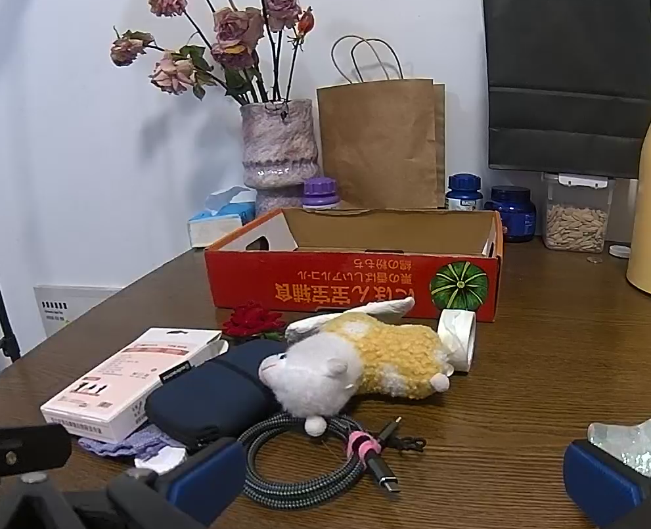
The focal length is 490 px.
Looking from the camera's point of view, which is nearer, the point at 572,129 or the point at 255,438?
the point at 255,438

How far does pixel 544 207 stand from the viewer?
709mm

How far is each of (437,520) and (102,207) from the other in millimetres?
1103

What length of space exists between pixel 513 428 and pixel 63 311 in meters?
1.31

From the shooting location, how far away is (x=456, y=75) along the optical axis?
0.77m

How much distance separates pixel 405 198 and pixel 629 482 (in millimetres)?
715

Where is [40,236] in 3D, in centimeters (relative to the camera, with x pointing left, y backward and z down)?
(81.6, -122.3, -10.4)

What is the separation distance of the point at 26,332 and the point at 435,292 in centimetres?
144.6

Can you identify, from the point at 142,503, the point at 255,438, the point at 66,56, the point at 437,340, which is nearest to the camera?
the point at 142,503

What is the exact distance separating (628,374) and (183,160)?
2.988 feet

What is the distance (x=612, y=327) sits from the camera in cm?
43.6

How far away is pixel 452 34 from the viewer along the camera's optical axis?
2.441 ft

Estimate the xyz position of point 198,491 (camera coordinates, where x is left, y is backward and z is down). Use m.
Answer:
(0.031, -0.102, 0.051)

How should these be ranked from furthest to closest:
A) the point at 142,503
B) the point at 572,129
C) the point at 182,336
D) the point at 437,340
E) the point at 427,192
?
1. the point at 427,192
2. the point at 572,129
3. the point at 182,336
4. the point at 437,340
5. the point at 142,503

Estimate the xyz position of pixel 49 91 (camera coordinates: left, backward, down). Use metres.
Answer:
(0.725, -1.064, -0.462)

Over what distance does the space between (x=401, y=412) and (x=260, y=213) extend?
0.57 metres

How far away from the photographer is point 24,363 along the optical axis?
0.48 metres

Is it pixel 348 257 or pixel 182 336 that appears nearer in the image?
pixel 182 336

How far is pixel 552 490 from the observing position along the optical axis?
24.5 centimetres

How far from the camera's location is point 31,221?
48.00 inches

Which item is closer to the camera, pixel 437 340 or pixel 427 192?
pixel 437 340

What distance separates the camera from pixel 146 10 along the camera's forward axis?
35.99 inches

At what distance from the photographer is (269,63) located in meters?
0.83
